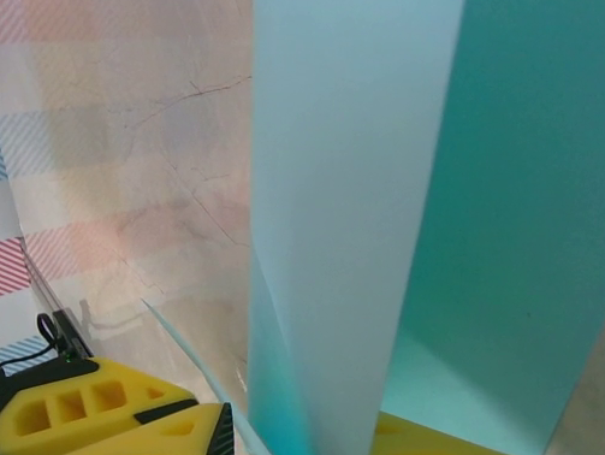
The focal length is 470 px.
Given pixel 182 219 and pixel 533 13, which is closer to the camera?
pixel 533 13

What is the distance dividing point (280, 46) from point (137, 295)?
19.6cm

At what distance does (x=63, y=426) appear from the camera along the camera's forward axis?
140 millimetres

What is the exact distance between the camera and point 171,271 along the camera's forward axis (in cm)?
21.6

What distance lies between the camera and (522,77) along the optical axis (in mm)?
75

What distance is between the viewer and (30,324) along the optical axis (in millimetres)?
715

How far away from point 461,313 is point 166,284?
0.540ft

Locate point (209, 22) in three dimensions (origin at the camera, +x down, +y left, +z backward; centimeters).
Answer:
(-6.1, 2.8, -14.1)

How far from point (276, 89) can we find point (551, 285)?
0.253 feet

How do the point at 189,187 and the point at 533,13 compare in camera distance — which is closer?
the point at 533,13

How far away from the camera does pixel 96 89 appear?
23.4cm

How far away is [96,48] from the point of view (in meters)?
0.220

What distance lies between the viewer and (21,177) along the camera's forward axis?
19.74 inches

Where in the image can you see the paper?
[361,199]

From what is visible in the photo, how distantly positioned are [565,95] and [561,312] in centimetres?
3.5

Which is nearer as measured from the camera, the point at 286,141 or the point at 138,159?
the point at 286,141

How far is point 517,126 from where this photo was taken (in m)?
0.077

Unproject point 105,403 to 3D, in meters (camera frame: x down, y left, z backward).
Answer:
(0.060, 0.068, -0.155)
